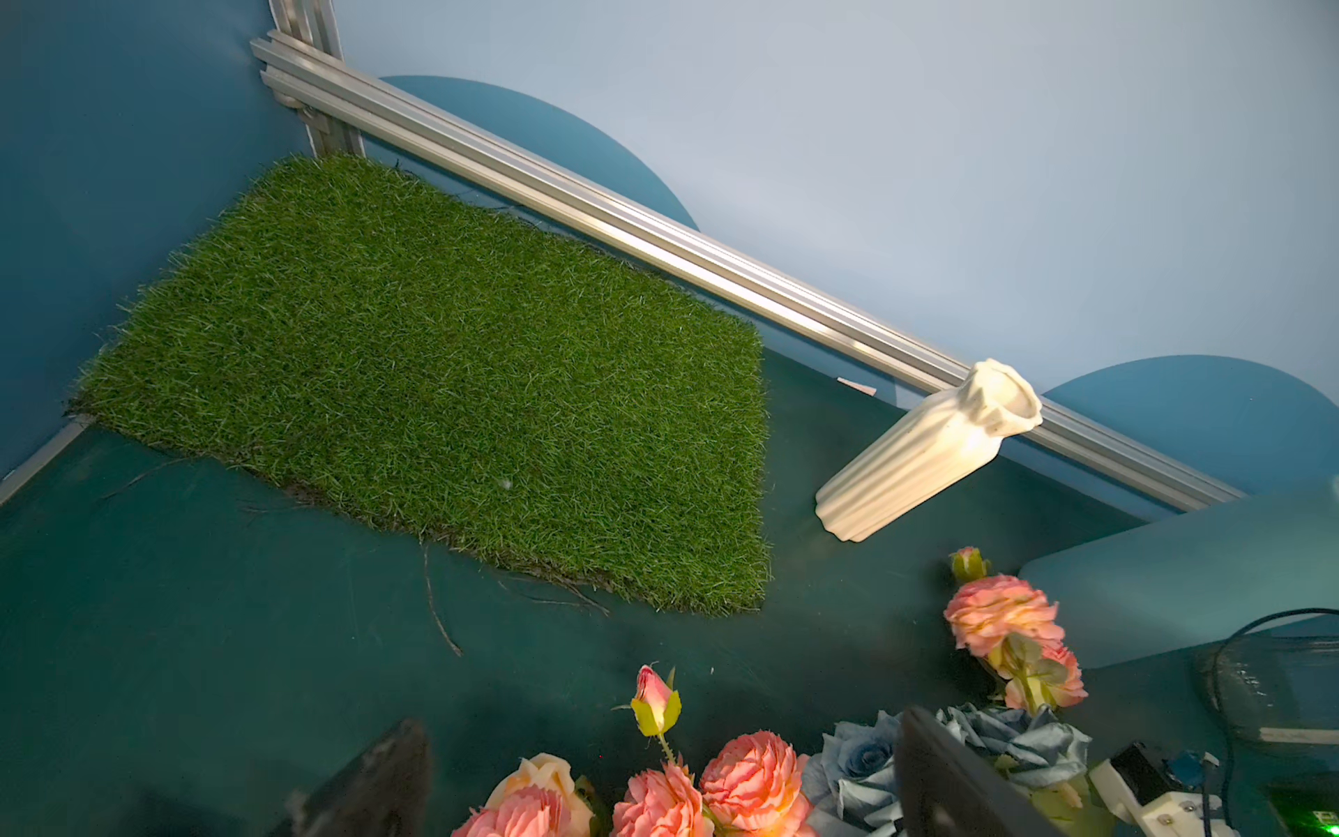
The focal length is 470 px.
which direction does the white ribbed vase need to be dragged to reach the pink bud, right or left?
Left.
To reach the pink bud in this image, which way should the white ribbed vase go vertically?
Down.
